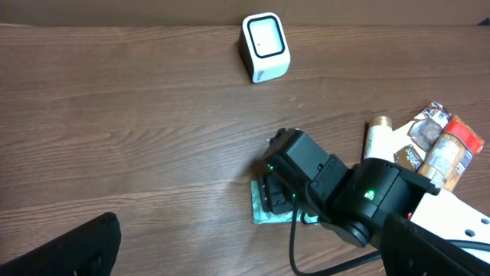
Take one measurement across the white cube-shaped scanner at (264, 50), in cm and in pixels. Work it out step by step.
Physical span: about 13.9 cm
Endpoints: (254, 15), (272, 78)
Apparent span = sqrt((272 - 254)^2 + (78 - 15)^2) = 66 px
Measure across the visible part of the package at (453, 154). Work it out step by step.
Physical span: about 8.4 cm
Endpoints: (436, 143), (468, 165)
Apparent span = sqrt((468 - 436)^2 + (165 - 143)^2) = 39 px
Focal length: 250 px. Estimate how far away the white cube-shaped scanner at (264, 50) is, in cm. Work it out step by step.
Distance = focal length * physical span / apparent span = 250 * 13.9 / 66 = 52.7 cm
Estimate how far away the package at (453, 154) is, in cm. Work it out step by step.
Distance = focal length * physical span / apparent span = 250 * 8.4 / 39 = 53.8 cm
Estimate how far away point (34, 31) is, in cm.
52.5
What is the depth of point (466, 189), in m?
0.59
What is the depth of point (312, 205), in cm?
29.0
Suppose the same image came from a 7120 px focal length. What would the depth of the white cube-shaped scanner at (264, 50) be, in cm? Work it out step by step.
Distance = focal length * physical span / apparent span = 7120 * 13.9 / 66 = 1499.5 cm
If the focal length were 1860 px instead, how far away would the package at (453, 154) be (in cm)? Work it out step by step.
Distance = focal length * physical span / apparent span = 1860 * 8.4 / 39 = 400.6 cm
